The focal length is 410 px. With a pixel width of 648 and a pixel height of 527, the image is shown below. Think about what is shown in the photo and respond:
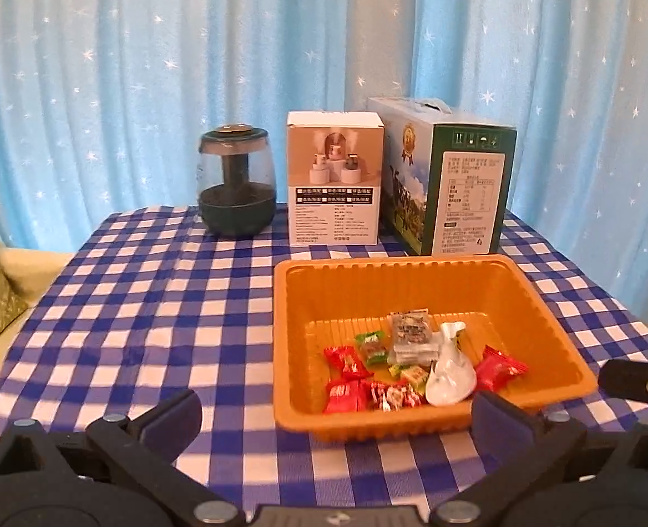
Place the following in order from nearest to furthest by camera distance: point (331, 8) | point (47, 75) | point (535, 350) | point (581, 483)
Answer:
point (581, 483), point (535, 350), point (331, 8), point (47, 75)

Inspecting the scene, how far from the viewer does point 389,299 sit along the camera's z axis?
0.458 meters

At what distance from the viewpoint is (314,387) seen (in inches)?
14.85

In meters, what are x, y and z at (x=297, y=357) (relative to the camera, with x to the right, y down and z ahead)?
(-0.024, 0.084, 0.364)

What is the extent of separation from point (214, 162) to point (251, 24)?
35.8 centimetres

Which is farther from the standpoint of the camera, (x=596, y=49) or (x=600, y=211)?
(x=600, y=211)

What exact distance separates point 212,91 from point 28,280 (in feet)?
2.494

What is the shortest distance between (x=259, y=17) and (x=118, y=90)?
391mm

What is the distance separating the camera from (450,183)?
0.512m

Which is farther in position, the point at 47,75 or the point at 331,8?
the point at 47,75

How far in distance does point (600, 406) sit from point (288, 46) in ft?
2.740

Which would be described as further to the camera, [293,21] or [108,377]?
[293,21]

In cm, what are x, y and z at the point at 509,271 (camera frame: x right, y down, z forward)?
(21.1, 0.7, 44.2)

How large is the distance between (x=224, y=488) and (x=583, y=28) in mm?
985

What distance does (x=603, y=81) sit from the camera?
2.204 feet

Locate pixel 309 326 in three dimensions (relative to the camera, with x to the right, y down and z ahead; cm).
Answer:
(-1.6, 6.8, 45.1)

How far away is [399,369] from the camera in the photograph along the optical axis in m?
0.385

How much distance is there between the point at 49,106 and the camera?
899mm

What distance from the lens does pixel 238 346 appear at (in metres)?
0.425

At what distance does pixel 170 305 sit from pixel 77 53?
2.483ft

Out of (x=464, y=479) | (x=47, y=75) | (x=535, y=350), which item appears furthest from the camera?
(x=47, y=75)

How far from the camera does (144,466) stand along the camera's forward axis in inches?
2.71

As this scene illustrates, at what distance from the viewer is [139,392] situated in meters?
0.361
